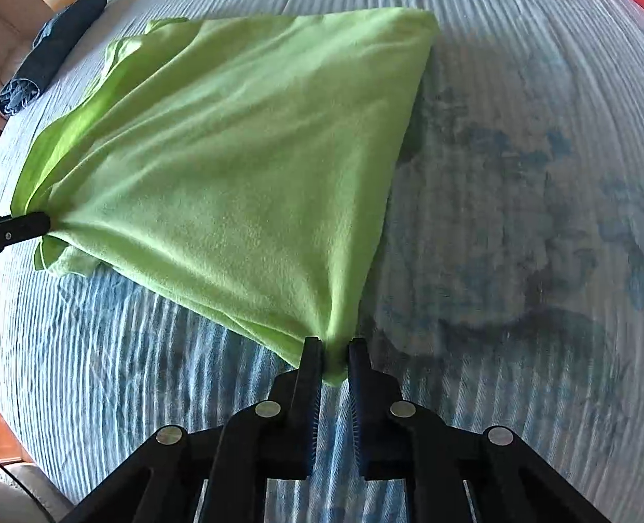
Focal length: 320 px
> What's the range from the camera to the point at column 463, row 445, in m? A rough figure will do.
approximately 0.06 m
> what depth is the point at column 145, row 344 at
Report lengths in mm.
approximately 192 mm
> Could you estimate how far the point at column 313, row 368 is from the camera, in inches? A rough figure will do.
approximately 4 in
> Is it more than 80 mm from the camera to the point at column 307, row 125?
yes
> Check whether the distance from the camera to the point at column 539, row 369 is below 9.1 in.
yes
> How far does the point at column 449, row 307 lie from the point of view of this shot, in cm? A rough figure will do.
approximately 15 cm
